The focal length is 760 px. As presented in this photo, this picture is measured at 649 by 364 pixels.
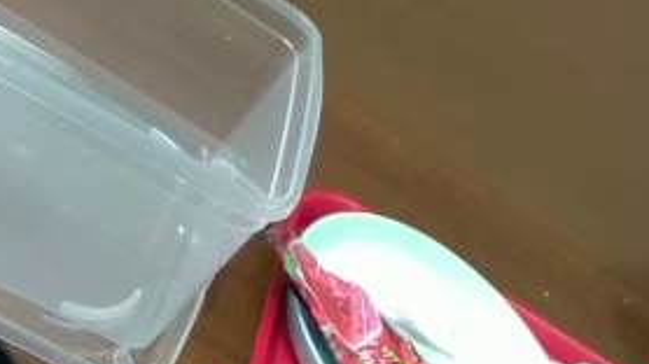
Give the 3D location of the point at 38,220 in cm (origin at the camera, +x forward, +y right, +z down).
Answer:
(26.6, -10.0, 1.3)

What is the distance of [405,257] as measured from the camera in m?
0.46

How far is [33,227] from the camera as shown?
0.27m

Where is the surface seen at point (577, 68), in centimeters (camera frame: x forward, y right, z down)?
(59.9, 20.2, -9.1)

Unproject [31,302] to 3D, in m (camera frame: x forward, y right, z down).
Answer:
(0.291, -0.112, 0.046)

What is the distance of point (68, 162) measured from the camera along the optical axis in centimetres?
24.5

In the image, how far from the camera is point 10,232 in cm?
27.2

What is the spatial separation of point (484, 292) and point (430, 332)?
0.258 feet

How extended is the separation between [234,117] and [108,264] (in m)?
0.17

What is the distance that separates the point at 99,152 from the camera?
0.787 ft

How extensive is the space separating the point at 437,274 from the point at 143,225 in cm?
24.9

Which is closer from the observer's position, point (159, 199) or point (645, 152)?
point (159, 199)

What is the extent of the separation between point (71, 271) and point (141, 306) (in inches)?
1.22

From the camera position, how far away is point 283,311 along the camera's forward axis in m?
0.37

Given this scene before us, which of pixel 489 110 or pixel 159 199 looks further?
pixel 489 110

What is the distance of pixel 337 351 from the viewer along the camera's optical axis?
35.1cm

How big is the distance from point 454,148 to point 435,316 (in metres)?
0.23

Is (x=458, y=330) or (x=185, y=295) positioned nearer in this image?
(x=185, y=295)

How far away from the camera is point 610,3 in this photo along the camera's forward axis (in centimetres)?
57.1

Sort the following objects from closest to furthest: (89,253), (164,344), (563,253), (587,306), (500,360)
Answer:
(89,253), (164,344), (500,360), (587,306), (563,253)

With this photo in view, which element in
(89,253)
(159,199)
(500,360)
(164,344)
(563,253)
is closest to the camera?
(159,199)

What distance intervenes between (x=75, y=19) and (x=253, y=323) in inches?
7.57

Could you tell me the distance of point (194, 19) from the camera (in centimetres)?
40.1
